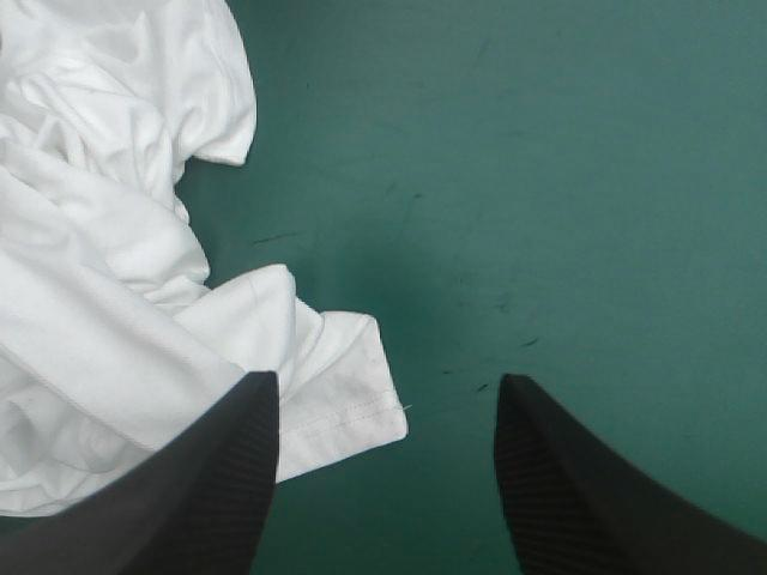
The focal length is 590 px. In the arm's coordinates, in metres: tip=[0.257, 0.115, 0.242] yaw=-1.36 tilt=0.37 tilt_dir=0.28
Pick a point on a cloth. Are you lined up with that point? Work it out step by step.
Cloth: at (121, 347)
Spot straight below the gripper: (392, 327)
Offset right in the picture ≈ -0.096 m
Offset up in the picture ≈ -0.001 m
Picture right, in the arm's axes = (cos(yaw), sin(yaw)) = (cos(-1.36), sin(-1.36)) = (0.209, -0.978)
Picture up, in the arm's axes = (-sin(yaw), cos(yaw)) = (0.978, 0.209)
Move = offset right * picture right + offset up * picture up = -0.096 * (0.209, -0.978) + (-0.001) * (0.978, 0.209) = (-0.021, 0.094) m
New position = tip + move = (0.257, 0.115) + (-0.021, 0.094) = (0.236, 0.209) m
Distance to move = sqrt((-0.021)^2 + 0.094^2) = 0.096 m
Lined up (within 0.02 m)? 0.096 >= 0.02, so no
